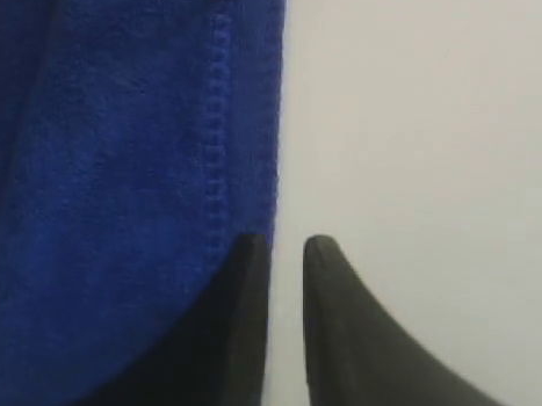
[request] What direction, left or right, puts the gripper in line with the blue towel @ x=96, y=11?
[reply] left
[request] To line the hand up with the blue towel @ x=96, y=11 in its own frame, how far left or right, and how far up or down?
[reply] left by 50 millimetres, up by 47 millimetres
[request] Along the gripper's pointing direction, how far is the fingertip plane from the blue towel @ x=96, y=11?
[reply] 58 millimetres
